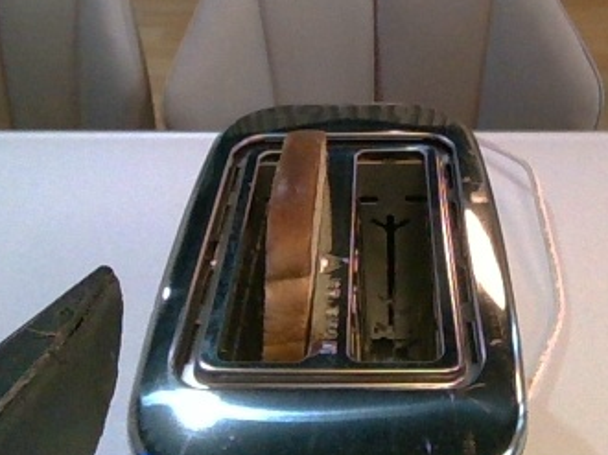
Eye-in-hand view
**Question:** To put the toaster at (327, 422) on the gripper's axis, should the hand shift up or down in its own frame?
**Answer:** down

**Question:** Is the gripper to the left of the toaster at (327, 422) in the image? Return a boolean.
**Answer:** false

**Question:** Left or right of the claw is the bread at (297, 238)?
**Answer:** left

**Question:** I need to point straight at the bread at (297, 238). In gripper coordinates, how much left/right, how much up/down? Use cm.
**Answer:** 3.4 centimeters to the left and 11.5 centimeters down

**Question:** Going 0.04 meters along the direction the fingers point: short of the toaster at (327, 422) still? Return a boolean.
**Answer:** true

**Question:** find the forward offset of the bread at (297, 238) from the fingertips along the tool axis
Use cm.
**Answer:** 15.9 centimeters

